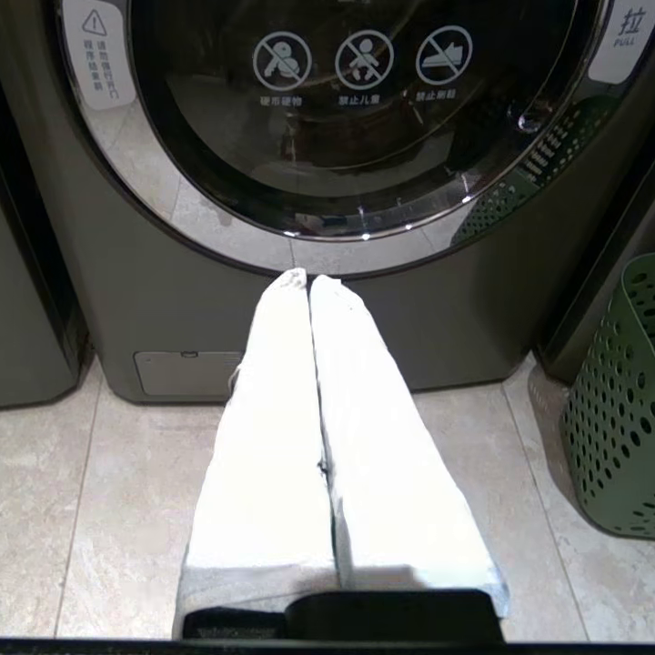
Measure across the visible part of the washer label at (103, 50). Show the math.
Real size ≈ 5.0 cm
Edges: (70, 57), (125, 47)
Size in the image = √((125 - 70)² + (57 - 47)²) = 56 px
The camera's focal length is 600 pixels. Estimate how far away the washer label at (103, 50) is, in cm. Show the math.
Depth = focal length × real size / size in the image = 600 × 5.0 / 56 = 53.6 cm
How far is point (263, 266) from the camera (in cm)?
70.2
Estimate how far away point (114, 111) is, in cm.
55.8
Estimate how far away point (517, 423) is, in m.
0.931
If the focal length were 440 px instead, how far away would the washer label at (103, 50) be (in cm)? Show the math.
Depth = focal length × real size / size in the image = 440 × 5.0 / 56 = 39.3 cm
